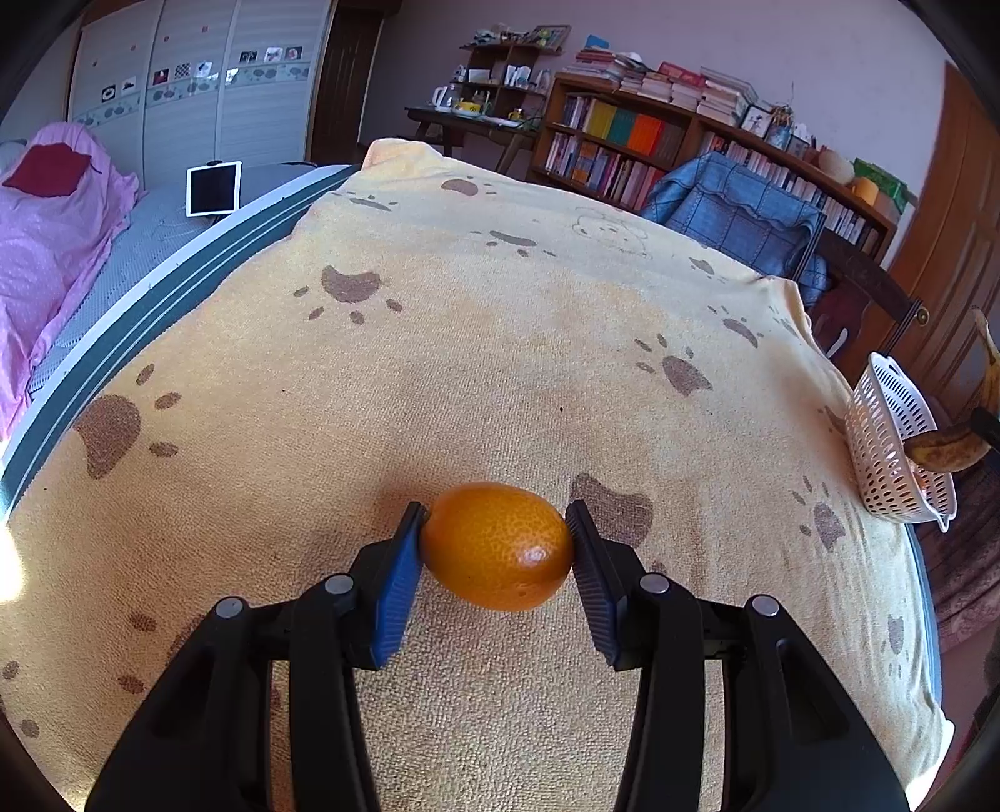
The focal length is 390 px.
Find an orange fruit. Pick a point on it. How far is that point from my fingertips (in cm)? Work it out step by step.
Where the fingertips would meet: pixel (496, 512), depth ~ 13.1 cm
Orange fruit: pixel (494, 542), depth ~ 9.4 cm
Forward = object depth - fingertip depth = 9.4 - 13.1 = -3.7 cm
Right of the fingertips ~ 0.0 cm
Down from the fingertips ~ -0.2 cm
Total distance = sqrt(forward**2 + right**2 + down**2) = sqrt((-3.7)**2 + 0.0**2 + (-0.2)**2) = 3.7 cm
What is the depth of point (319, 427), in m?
0.151
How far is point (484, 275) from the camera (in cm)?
25.7
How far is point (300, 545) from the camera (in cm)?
11.5
